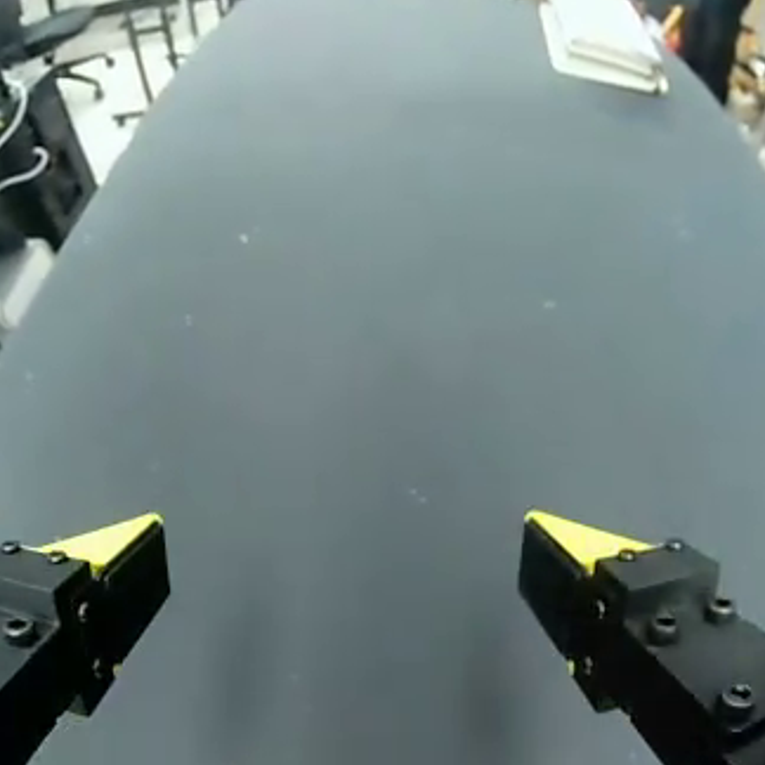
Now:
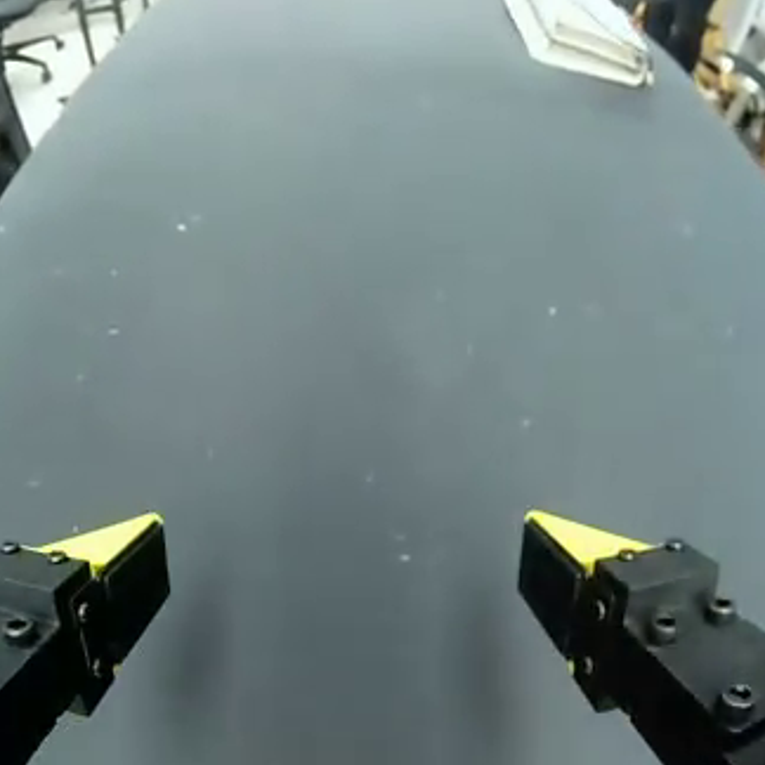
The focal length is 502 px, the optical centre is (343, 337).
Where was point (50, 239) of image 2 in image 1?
[131, 247]
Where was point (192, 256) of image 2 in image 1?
[254, 261]
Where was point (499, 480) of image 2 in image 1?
[505, 442]
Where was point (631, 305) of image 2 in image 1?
[631, 300]
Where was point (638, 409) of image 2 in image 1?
[633, 389]
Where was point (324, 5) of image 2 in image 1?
[363, 33]
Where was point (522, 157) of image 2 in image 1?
[540, 172]
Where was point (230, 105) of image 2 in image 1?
[282, 131]
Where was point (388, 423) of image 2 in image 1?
[414, 394]
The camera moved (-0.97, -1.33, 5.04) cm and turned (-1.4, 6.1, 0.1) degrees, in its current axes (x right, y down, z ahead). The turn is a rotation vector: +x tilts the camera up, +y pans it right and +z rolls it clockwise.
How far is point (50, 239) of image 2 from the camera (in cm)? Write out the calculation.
In image 1: (131, 247)
Lens distortion: too large to triangulate
Depth ~ 25.3 cm
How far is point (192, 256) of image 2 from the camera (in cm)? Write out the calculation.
In image 1: (254, 261)
Lens distortion: small
Without the rotation = (254, 261) rotated by (1.4, -6.1, -0.1) degrees = (197, 247)
Shift in y = 247 - 256 = -9 px, too small to triangulate
Depth ~ 25.1 cm
